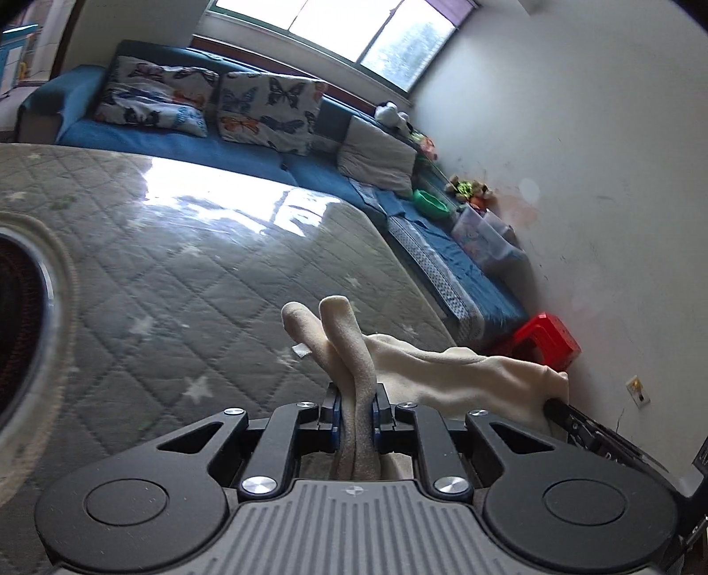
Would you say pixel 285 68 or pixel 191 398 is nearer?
pixel 191 398

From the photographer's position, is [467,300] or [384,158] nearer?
[467,300]

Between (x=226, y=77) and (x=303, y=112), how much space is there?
511 millimetres

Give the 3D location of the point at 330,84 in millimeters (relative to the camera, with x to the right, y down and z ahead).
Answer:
(-193, -1743, 2080)

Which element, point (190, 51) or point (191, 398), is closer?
point (191, 398)

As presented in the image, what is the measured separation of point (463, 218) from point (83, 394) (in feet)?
6.918

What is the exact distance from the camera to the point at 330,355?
0.151m

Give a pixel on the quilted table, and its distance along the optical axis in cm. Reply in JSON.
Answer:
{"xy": [213, 274], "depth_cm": 30.8}

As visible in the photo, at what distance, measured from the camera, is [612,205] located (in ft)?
4.641

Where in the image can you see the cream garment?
(446,366)

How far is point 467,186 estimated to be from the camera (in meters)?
2.151

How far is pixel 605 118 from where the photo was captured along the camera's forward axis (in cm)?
136.0

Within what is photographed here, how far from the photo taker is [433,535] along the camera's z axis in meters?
0.049

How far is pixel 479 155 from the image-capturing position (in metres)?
2.169

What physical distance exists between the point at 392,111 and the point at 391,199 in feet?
2.640

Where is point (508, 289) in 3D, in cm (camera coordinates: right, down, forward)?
(98.1, -14.3, 195.0)

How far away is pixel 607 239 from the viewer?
145.5cm

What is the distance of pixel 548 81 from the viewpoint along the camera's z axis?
5.356 ft

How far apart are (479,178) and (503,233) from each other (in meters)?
0.639
